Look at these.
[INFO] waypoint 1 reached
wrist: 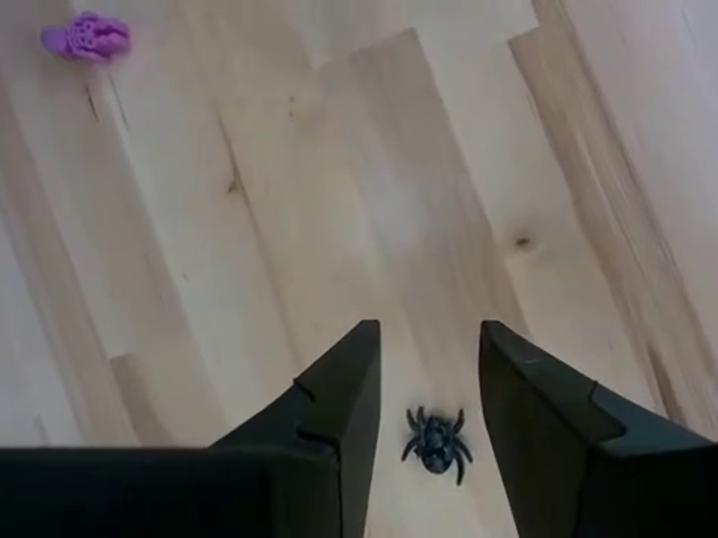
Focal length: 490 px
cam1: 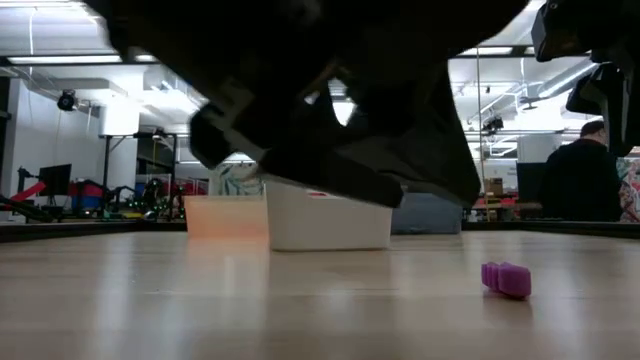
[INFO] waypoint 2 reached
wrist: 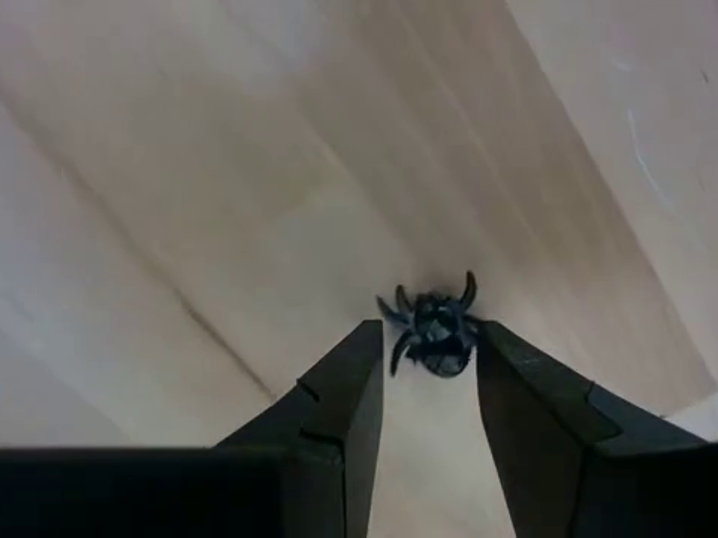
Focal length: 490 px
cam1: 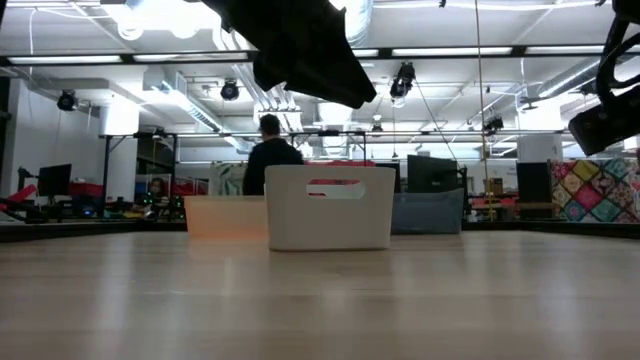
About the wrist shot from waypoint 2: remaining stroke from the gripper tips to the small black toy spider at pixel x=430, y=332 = 0.6 cm
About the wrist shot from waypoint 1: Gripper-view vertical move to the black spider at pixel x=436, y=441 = Down
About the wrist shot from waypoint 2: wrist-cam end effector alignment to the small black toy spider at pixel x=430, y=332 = 0.2 cm left, then 0.1 cm up
